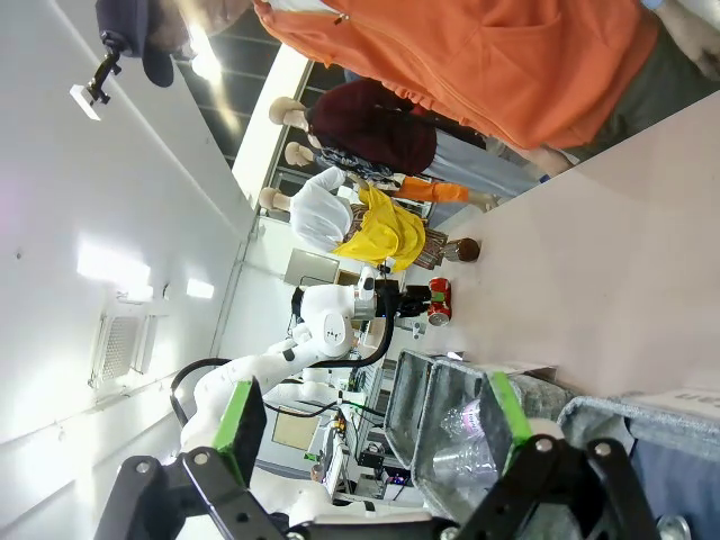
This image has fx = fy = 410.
Operator: How much farther off is point (153, 119) than point (38, 129)? Tell me briefly.
Robot: The gap is 1.04 m.
Operator: Is the camera closer to point (281, 81) than to point (113, 286)? Yes or no?
Robot: no
Operator: Is point (559, 91) at less than 0.4 m from the camera? Yes or no?
Robot: no
Operator: distance from camera to point (330, 239)? Tell me briefly.
Robot: 2.53 m from the camera.
